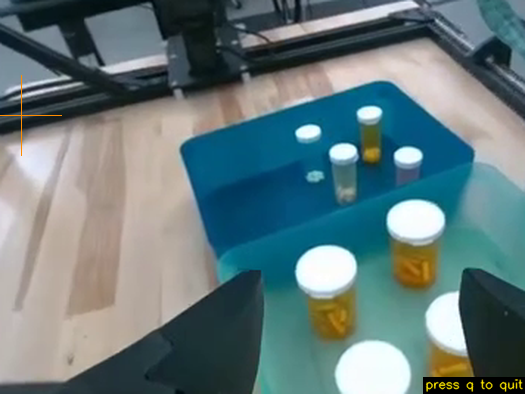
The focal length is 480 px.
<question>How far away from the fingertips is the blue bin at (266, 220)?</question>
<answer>The blue bin at (266, 220) is 40.2cm away.</answer>
